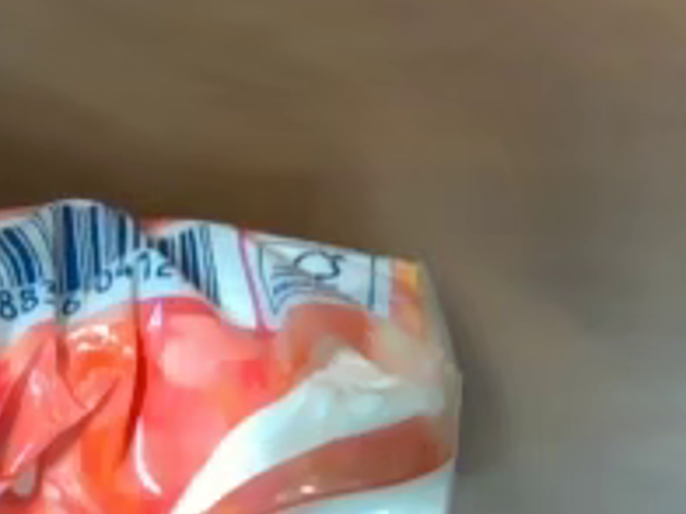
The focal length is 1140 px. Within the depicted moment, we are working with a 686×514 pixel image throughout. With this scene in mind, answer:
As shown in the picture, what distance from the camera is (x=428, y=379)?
8.9 centimetres

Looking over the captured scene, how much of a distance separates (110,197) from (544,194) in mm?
42

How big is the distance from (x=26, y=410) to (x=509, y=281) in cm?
5.0

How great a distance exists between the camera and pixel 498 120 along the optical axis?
0.110 metres

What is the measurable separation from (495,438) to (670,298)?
0.077 feet

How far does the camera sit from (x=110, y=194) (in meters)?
0.106

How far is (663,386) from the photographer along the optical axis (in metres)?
0.120

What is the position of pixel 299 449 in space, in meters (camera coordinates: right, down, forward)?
(-0.003, 0.014, 0.086)

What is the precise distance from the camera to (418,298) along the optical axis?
0.302 feet

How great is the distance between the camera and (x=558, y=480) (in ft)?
0.398

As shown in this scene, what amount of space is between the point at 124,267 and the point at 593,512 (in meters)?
0.063

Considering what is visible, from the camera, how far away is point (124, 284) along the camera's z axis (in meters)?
0.086

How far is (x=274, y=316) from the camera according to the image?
0.283ft

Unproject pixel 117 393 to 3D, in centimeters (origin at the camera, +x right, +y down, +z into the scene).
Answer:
(-1.7, 1.0, 8.6)

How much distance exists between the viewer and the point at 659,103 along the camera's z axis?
0.367 feet

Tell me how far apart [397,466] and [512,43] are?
1.72 inches

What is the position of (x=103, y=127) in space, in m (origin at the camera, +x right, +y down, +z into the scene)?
(-0.022, -0.012, 0.105)

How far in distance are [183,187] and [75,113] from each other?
12 millimetres
